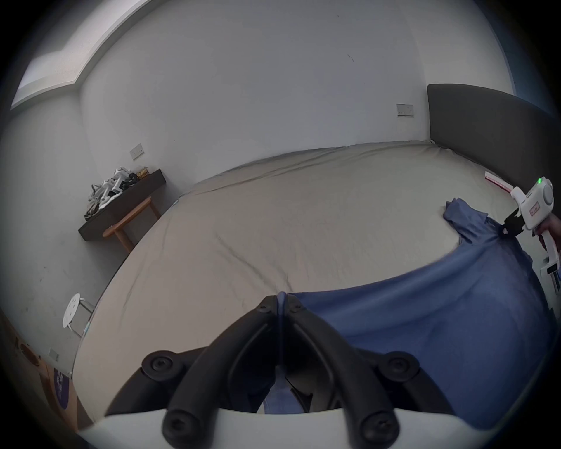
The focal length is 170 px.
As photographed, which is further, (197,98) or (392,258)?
(197,98)

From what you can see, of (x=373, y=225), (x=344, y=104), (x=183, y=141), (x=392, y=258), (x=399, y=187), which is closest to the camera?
(x=392, y=258)

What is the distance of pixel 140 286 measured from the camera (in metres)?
0.37

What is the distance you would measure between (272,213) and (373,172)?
454mm

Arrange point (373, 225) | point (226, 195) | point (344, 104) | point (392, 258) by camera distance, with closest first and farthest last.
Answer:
point (392, 258)
point (373, 225)
point (226, 195)
point (344, 104)

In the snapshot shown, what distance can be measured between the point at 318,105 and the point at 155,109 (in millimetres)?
1215

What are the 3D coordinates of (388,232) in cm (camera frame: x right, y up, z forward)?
(24.8, -1.7, 33.2)

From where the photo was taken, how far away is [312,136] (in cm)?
100.9

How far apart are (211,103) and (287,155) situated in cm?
64.9

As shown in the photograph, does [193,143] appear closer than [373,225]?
No

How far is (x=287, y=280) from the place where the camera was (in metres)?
0.30

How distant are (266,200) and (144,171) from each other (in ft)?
3.85

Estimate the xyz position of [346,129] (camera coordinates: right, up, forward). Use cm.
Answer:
(45.7, 66.3, 96.5)

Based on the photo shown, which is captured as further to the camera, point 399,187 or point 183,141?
point 183,141

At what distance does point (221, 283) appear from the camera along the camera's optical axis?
1.090 feet

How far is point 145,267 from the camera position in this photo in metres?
0.44

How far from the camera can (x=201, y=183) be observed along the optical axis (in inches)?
44.56

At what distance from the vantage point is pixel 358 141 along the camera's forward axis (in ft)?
3.31

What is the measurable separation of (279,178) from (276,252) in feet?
1.57

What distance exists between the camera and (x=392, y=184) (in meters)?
0.49

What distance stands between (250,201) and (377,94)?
3.778 feet

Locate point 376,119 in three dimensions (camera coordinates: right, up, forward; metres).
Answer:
(0.683, 0.751, 0.902)

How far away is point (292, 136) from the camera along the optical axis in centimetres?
101.6
